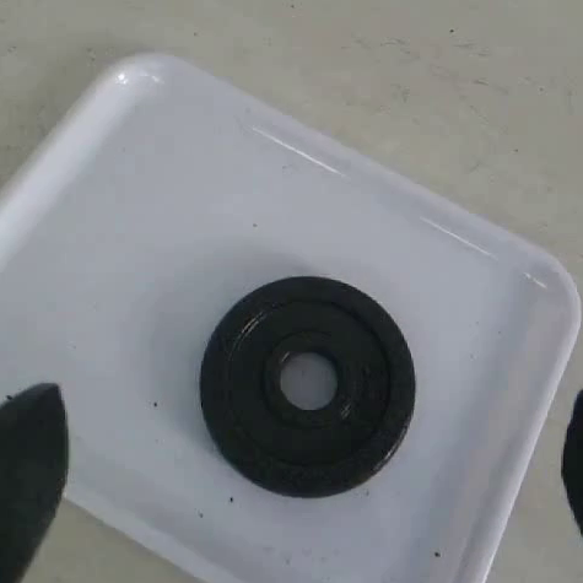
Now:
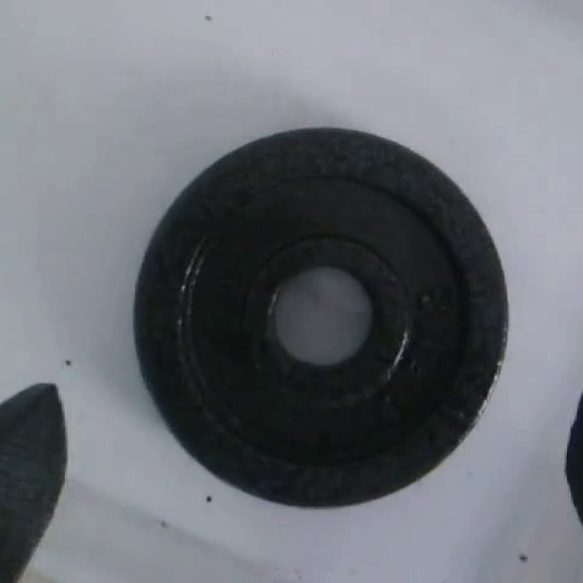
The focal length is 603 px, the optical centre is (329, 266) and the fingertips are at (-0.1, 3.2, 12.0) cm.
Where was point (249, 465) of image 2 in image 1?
[260, 462]
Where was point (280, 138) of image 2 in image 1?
[287, 280]
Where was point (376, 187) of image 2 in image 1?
[339, 306]
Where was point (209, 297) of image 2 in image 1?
[244, 362]
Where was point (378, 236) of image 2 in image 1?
[340, 333]
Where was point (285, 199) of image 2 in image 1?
[289, 310]
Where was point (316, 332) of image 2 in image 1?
[303, 392]
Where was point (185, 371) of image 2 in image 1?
[227, 404]
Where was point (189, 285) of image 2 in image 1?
[233, 354]
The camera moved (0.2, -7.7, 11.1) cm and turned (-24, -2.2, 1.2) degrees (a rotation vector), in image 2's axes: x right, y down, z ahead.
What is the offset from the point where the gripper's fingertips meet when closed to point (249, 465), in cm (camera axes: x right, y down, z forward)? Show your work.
In image 1: (260, 462)
Lens distortion: small
With the camera's turn undone = (260, 462) rotated by (24, 2.2, -1.2) degrees = (288, 204)
Parallax in y = 204 − 465 = -261 px
Pixels from centre = 204 − 266 = -62 px
Depth = (focal length × move down − pixels from centre × move ahead) / parallax = (603 × (-7.7) − (-62) × 11.1) / (-261) = (-4643.1 − (-688.2)) / (-261) = -3954.9 / (-261) = 15.2 cm
Right of the camera = (x − centre x) × depth / focal length = (249 − 329) × 15.2 / 603 = -2.0 cm
Down from the camera = (y − centre y) × depth / focal length = (465 − 266) × 15.2 / 603 = 5.0 cm
From the fingertips = (right, down, depth) − fingertips = (-2.0, 5.0, 15.2) − (-0.1, 3.2, 12.0) = (-1.9, 1.8, 3.2) cm
Between the fingers? no
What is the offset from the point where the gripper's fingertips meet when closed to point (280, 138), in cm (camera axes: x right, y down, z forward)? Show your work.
In image 1: (287, 280)
Lens distortion: small
With the camera's turn undone = (287, 280) rotated by (24, 2.2, -1.2) degrees = (306, 15)
Parallax in y = 15 − 138 = -123 px
Pixels from centre = 15 − 266 = -251 px
Depth = (focal length × move down − pixels from centre × move ahead) / parallax = (603 × (-7.7) − (-251) × 11.1) / (-123) = (-4643.1 − (-2786.1)) / (-123) = -1857 / (-123) = 15.1 cm
Right of the camera = (x − centre x) × depth / focal length = (280 − 329) × 15.1 / 603 = -1.2 cm
Down from the camera = (y − centre y) × depth / focal length = (138 − 266) × 15.1 / 603 = -3.2 cm
From the fingertips = (right, down, depth) − fingertips = (-1.2, -3.2, 15.1) − (-0.1, 3.2, 12.0) = (-1.1, -6.4, 3.1) cm
Between the fingers? no
